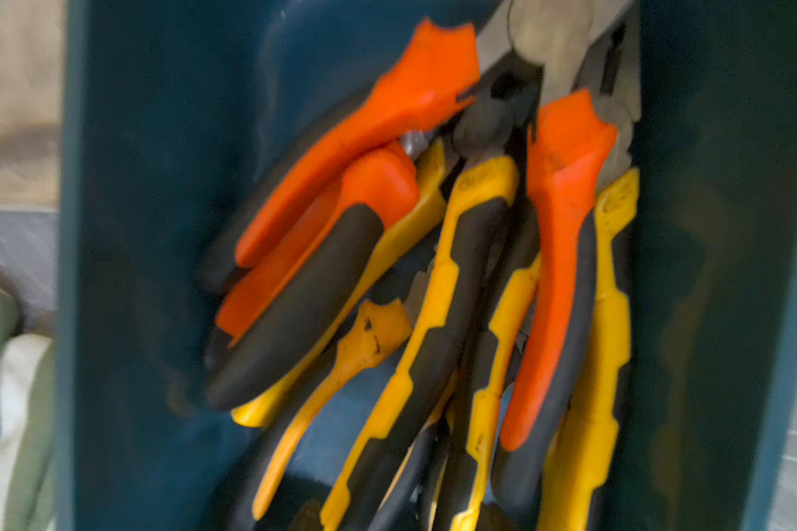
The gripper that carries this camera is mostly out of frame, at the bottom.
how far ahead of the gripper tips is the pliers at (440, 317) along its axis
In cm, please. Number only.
2.9
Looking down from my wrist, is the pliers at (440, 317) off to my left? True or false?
false
